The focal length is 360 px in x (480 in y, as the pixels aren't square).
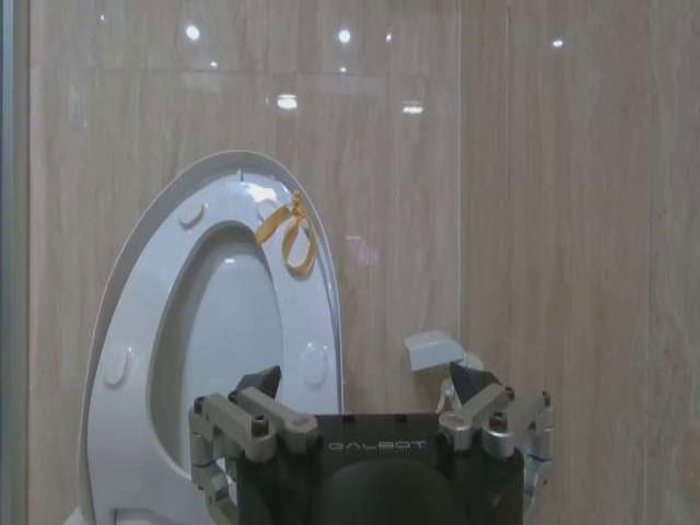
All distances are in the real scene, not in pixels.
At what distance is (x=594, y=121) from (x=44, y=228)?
3.624 feet

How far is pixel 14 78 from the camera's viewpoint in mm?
806

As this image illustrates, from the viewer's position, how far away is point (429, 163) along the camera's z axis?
0.87 metres

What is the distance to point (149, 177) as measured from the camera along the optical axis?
0.85 metres

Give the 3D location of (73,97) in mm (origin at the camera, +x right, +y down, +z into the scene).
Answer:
(-688, -312, 852)

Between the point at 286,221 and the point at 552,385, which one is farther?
the point at 286,221

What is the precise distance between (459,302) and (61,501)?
37.86 inches

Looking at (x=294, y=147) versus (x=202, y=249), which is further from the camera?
(x=294, y=147)

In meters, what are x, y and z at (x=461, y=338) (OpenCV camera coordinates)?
(0.250, 0.125, 0.824)

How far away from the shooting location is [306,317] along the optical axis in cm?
54.4

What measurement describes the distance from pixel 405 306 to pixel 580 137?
0.48m

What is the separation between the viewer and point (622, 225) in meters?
0.35

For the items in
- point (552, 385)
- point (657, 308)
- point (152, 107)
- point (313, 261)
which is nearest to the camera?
point (657, 308)

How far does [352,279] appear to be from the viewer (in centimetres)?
84.7

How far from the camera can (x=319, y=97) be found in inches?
34.47

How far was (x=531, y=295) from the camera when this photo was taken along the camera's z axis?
52.7 centimetres

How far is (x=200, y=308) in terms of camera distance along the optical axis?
60.4 centimetres

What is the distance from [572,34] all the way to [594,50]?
0.170 ft

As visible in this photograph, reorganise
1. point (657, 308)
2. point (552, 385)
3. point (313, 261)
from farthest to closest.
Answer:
point (313, 261) > point (552, 385) > point (657, 308)

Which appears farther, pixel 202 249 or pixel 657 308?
pixel 202 249

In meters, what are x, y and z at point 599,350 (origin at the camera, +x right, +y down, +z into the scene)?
(0.264, 0.067, 0.375)

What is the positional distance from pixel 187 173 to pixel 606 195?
62.1cm

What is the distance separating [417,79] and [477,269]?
394 millimetres
